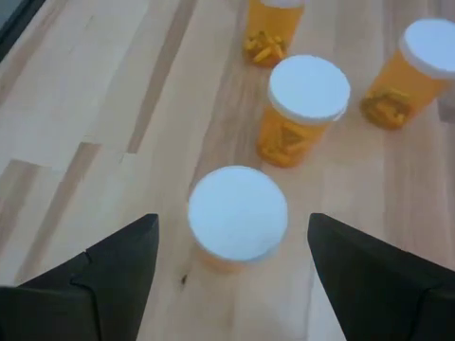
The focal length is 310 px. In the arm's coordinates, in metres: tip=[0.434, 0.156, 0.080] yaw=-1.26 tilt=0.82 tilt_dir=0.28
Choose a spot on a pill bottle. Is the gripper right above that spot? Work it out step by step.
Pill bottle: at (436, 57)
Where the gripper would land: (227, 241)
Offset right in the picture ≈ 0.128 m
Offset up in the picture ≈ 0.111 m
Picture right, in the arm's axes = (cos(yaw), sin(yaw)) = (cos(-1.26), sin(-1.26)) = (0.306, -0.952)
Picture up, in the arm's axes = (-sin(yaw), cos(yaw)) = (0.952, 0.306)
Move = offset right × picture right + offset up × picture up = 0.128 × (0.306, -0.952) + 0.111 × (0.952, 0.306) = (0.145, -0.088) m
New position = tip + move = (0.434, 0.156) + (0.145, -0.088) = (0.579, 0.068) m
Length of the move = √(0.145² + (-0.088)²) = 0.170 m
Lined up (within 0.02 m)? 0.170 ≥ 0.02, so no
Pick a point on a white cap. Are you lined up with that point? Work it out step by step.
White cap: at (238, 206)
Where the gripper would land: (227, 241)
Offset right in the picture ≈ 0.006 m
Offset up in the picture ≈ 0.016 m
Picture right, in the arm's axes = (cos(yaw), sin(yaw)) = (cos(-1.26), sin(-1.26)) = (0.306, -0.952)
Picture up, in the arm's axes = (-sin(yaw), cos(yaw)) = (0.952, 0.306)
Move = offset right × picture right + offset up × picture up = 0.006 × (0.306, -0.952) + 0.016 × (0.952, 0.306) = (0.017, -0.001) m
New position = tip + move = (0.434, 0.156) + (0.017, -0.001) = (0.451, 0.155) m
Length of the move = √(0.017² + (-0.001)²) = 0.017 m
Lined up (within 0.02 m)? 0.017 < 0.02, so yes
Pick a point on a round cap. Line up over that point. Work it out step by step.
Round cap: at (310, 89)
Where the gripper would land: (227, 241)
Offset right in the picture ≈ 0.048 m
Offset up in the picture ≈ 0.084 m
Picture right, in the arm's axes = (cos(yaw), sin(yaw)) = (cos(-1.26), sin(-1.26)) = (0.306, -0.952)
Picture up, in the arm's axes = (-sin(yaw), cos(yaw)) = (0.952, 0.306)
Move = offset right × picture right + offset up × picture up = 0.048 × (0.306, -0.952) + 0.084 × (0.952, 0.306) = (0.095, -0.020) m
New position = tip + move = (0.434, 0.156) + (0.095, -0.020) = (0.529, 0.136) m
Length of the move = √(0.095² + (-0.020)²) = 0.097 m
Lined up to begin with (within 0.02 m)? 0.097 ≥ 0.02, so no
